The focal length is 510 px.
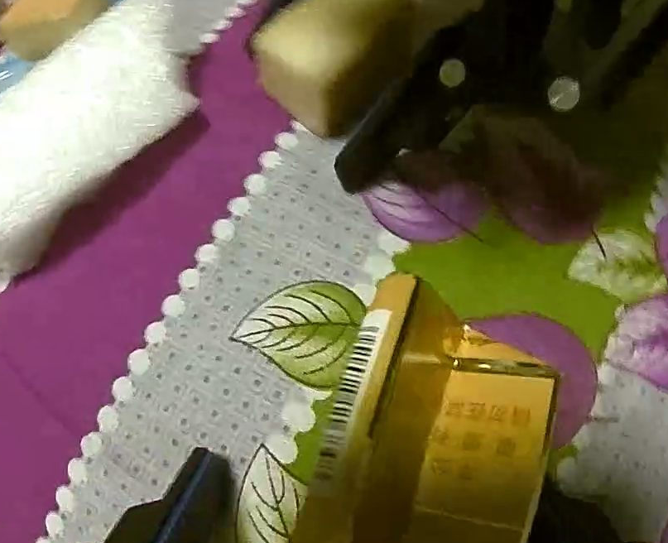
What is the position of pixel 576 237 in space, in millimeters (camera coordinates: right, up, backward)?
(72, 12, -140)

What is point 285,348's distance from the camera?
0.13 metres

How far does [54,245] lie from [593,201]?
0.17 metres

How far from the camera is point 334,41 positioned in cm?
13.7

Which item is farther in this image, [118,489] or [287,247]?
[287,247]

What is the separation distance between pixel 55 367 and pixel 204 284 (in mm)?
50

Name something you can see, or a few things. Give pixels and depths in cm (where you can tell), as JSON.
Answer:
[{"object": "patterned tablecloth", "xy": [70, 349], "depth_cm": 13.1}, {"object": "gold foil box", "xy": [443, 447]}]

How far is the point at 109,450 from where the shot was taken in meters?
0.12

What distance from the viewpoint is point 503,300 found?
132 millimetres

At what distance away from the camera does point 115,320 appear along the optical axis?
134 mm

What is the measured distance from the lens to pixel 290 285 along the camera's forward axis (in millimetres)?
136

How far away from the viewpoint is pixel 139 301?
0.446 feet

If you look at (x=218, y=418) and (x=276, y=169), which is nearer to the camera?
(x=218, y=418)

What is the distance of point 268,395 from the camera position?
124 mm

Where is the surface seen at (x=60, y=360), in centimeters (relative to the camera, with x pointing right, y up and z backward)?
(-7.9, -2.3, -12.9)

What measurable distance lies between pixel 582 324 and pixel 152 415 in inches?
4.66

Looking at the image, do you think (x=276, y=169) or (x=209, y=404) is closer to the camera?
(x=209, y=404)

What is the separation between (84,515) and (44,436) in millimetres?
25
